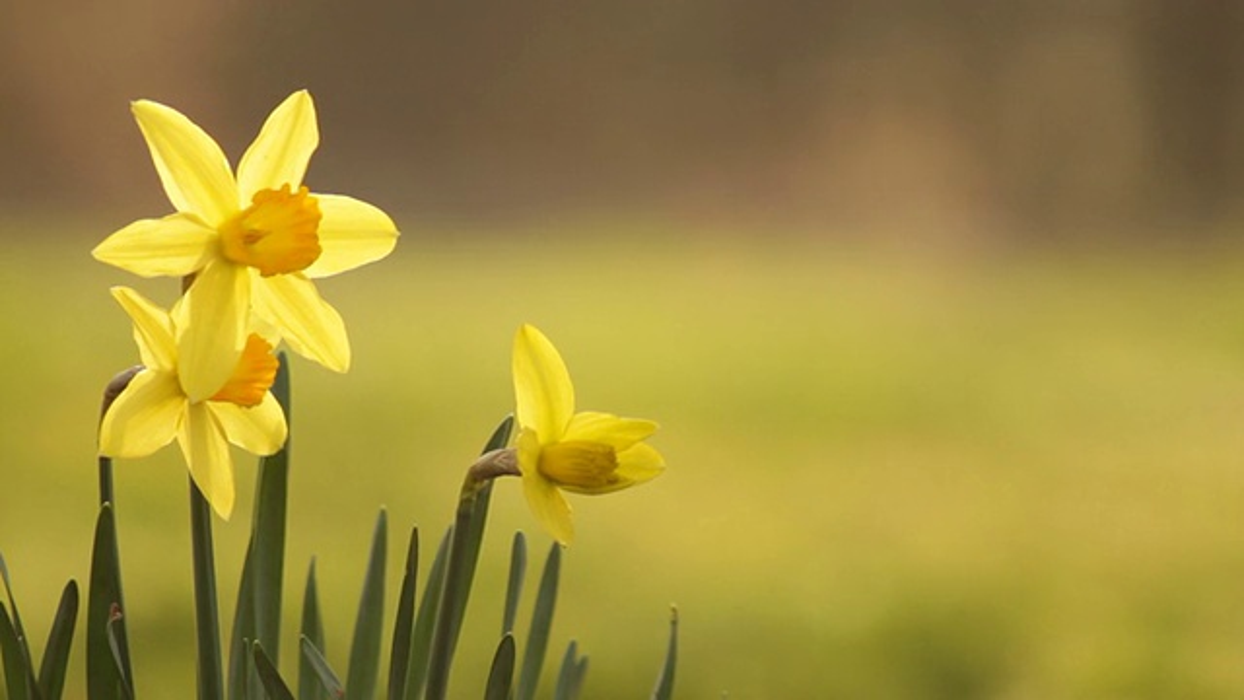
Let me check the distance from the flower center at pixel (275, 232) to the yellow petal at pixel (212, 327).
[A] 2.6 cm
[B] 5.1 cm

[A]

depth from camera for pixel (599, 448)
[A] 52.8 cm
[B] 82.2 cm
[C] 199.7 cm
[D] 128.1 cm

[A]

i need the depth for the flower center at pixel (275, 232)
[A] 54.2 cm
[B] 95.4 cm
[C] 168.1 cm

[A]

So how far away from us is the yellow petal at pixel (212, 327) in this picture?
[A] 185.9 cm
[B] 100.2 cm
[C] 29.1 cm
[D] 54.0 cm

[D]

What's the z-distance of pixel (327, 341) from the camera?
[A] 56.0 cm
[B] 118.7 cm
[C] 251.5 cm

[A]

